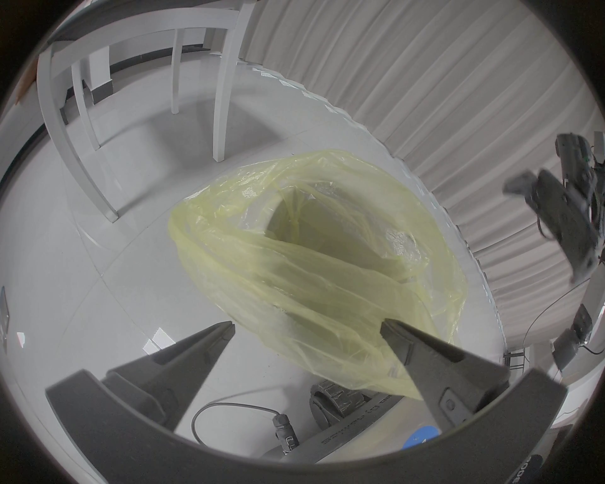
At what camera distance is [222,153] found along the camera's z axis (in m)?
0.409

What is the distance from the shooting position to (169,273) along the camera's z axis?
0.907ft

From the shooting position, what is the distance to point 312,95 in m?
0.984

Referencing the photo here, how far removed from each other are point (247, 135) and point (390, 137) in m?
1.033

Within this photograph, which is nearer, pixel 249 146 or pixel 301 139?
pixel 249 146

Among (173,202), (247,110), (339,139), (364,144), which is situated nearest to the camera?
(173,202)

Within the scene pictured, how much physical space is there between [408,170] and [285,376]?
4.660 ft

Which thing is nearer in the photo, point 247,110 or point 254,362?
point 254,362

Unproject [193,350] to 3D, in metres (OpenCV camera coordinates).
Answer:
(-0.042, 0.041, 0.048)

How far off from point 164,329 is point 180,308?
0.181 feet

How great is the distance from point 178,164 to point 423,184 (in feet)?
4.827

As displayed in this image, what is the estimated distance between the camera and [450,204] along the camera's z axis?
3.240 ft

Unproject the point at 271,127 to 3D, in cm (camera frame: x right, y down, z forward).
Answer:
(-13.3, -49.2, 59.8)

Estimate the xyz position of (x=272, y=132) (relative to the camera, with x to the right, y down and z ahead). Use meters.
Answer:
(-0.124, -0.454, 0.586)

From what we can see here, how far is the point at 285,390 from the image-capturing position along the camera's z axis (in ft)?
0.884

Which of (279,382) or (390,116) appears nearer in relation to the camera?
(279,382)

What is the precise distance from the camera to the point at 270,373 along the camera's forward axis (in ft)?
0.911

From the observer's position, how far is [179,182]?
13.95 inches

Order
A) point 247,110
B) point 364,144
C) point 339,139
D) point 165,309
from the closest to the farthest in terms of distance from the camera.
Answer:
1. point 165,309
2. point 247,110
3. point 339,139
4. point 364,144

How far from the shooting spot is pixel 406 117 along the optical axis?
0.814 meters

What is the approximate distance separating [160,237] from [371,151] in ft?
3.714

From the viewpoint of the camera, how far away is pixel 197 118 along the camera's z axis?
46.2cm

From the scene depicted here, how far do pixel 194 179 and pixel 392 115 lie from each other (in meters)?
1.221
